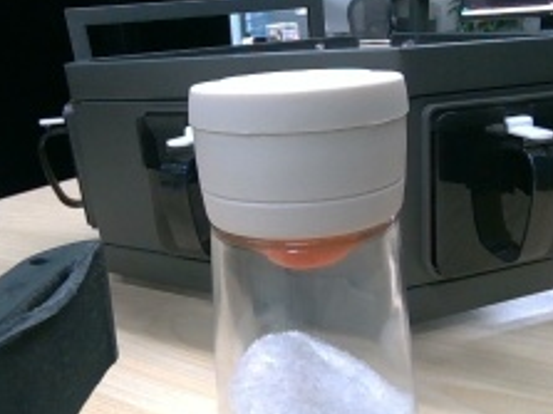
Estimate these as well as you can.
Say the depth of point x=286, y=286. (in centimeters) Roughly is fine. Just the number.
14

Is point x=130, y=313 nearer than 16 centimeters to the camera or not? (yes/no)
No

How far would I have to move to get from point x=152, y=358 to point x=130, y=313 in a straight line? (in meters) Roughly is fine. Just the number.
0.06

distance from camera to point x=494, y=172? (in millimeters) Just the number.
237

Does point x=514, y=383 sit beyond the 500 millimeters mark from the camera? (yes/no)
No

